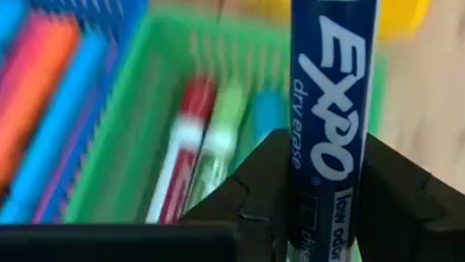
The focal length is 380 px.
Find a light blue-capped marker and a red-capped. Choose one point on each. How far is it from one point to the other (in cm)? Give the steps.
Light blue-capped marker: at (86, 65), depth ≈ 20.4 cm
Red-capped: at (200, 93), depth ≈ 20.6 cm
Gap in the image plane ≈ 6.2 cm
Depth gap = 20.6 - 20.4 = 0.2 cm
Straight-line distance = sqrt(gap in the image plane^2 + depth gap^2) = sqrt(6.2^2 + 0.2^2) = 6.2 cm
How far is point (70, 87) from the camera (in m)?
0.199
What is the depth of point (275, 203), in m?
0.065
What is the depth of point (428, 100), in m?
0.228
